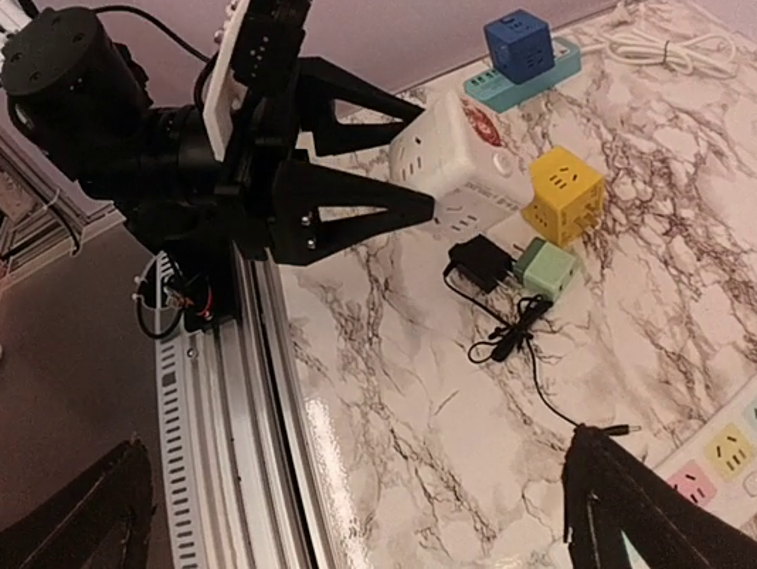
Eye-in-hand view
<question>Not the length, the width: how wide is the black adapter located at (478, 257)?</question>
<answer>5.5 cm</answer>
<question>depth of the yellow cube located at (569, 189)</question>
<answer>39.1 cm</answer>
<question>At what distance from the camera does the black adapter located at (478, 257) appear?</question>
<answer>42.4 cm</answer>
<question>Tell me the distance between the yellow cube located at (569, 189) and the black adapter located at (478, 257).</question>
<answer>10.0 cm</answer>
